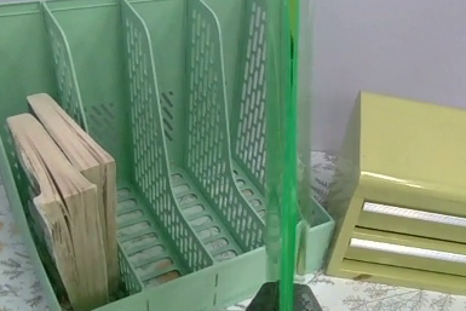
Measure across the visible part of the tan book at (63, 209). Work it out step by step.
Actual size ≈ 5.7 cm
Edges: (34, 218), (99, 199)
Size in the image = √((99 - 34)² + (218 - 199)²) = 68 px
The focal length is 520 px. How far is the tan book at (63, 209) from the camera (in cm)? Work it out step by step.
Depth = focal length · actual size / size in the image = 520 · 5.7 / 68 = 43.6 cm
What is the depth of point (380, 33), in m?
0.737
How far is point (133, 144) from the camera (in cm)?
68.4
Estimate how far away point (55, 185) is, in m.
0.450
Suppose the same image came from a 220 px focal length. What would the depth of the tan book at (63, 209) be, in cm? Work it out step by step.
Depth = focal length · actual size / size in the image = 220 · 5.7 / 68 = 18.4 cm
